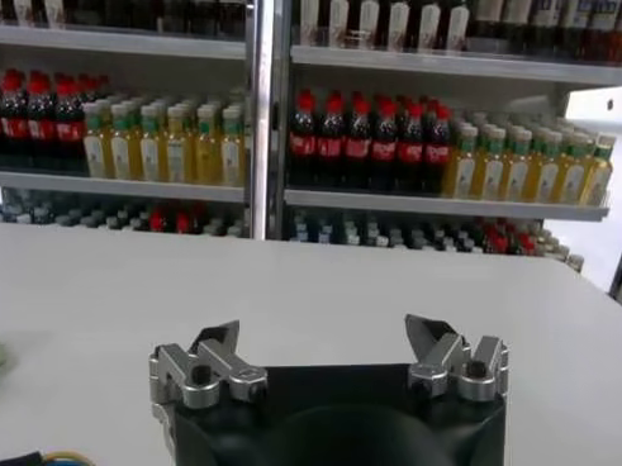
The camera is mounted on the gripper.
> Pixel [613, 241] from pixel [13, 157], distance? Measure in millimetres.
Roughly 2149 millimetres in a straight line.
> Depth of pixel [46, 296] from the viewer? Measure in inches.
About 17.1 inches from the camera.
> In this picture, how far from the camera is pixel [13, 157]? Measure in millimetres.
Estimated at 1124 millimetres.
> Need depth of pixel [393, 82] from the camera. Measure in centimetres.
The depth is 132.8 centimetres.
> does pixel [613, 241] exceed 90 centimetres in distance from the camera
Yep.
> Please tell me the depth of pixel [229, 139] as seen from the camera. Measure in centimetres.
Close to 110.0 centimetres.
